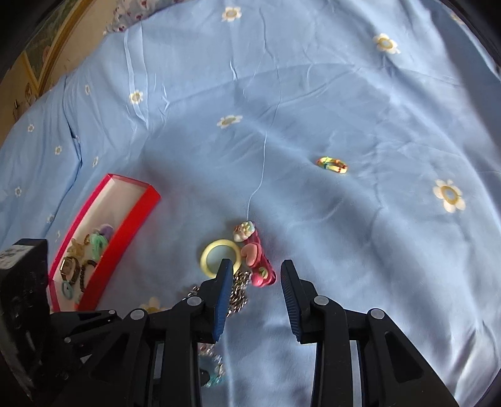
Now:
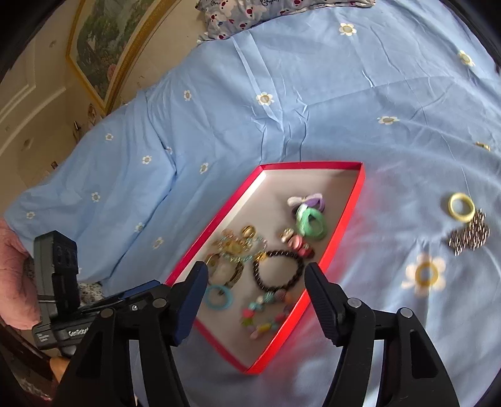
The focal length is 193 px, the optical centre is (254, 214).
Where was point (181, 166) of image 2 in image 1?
[84, 156]
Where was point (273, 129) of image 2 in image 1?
[141, 127]
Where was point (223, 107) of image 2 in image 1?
[109, 104]
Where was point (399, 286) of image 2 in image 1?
hidden
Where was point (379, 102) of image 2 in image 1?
[234, 97]
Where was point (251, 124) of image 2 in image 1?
[126, 121]
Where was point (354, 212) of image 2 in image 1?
[135, 236]
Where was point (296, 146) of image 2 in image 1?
[145, 150]
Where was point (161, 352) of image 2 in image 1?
on the gripper
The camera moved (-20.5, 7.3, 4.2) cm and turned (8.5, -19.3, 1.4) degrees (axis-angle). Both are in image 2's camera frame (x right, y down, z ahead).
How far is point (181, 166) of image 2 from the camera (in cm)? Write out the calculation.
Same point in image 1: (84, 156)
Lens distortion: too large to triangulate
Depth ≈ 78.4 cm
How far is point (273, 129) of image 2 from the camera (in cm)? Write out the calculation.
Same point in image 1: (141, 127)
Lens distortion: too large to triangulate
Depth ≈ 49.2 cm
